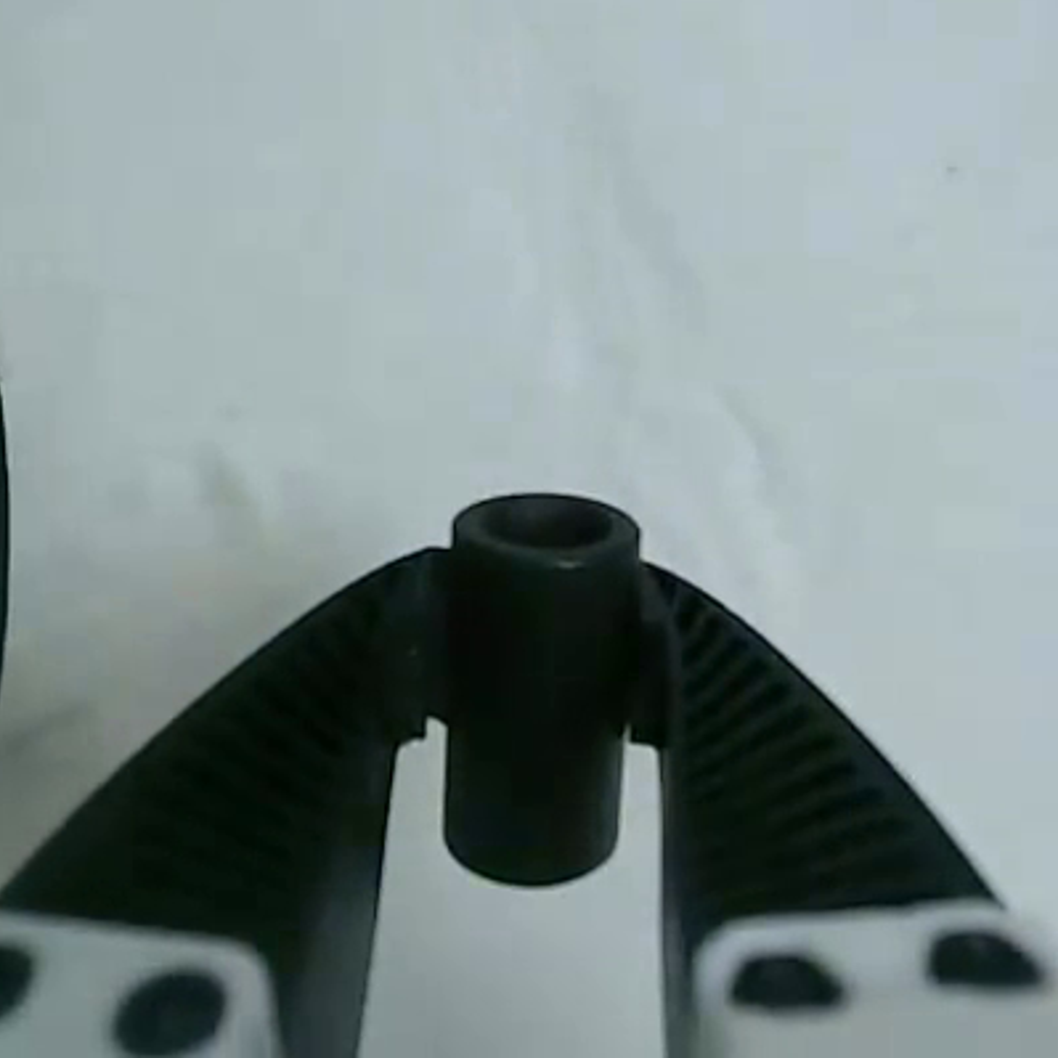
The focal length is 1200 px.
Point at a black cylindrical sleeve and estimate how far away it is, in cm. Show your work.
Location: (542, 717)
Edges: (543, 497), (543, 884)
Size in pixels = 884 - 497 = 387 px
Real size: about 4.1 cm
Depth = focal length * real size / size in pixels = 1200 * 4.1 / 387 = 12.7 cm
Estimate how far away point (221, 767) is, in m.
0.097
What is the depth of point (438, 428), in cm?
20.1
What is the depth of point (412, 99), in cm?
21.5
